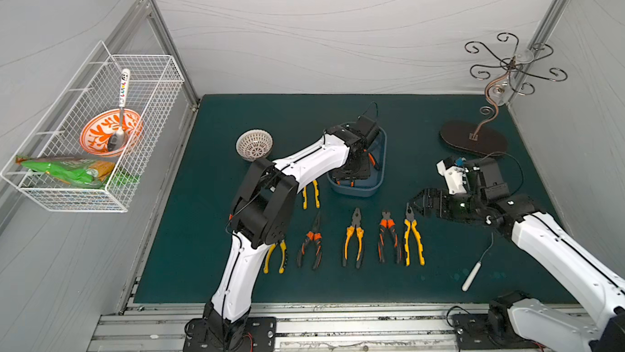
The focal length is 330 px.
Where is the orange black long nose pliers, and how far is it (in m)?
(311, 236), 0.889 m
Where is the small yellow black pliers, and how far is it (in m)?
(410, 223), 0.914 m
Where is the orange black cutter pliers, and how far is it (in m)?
(387, 223), 0.913 m
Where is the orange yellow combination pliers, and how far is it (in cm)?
(356, 226), 90.8 cm
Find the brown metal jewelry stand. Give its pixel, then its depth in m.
(459, 135), 1.110 m
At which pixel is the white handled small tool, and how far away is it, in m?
(478, 265), 0.840 m
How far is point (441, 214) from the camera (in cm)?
72.6
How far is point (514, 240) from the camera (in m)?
0.578
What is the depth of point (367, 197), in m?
0.978
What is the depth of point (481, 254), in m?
0.861
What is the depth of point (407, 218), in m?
0.921
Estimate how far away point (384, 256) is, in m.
0.854
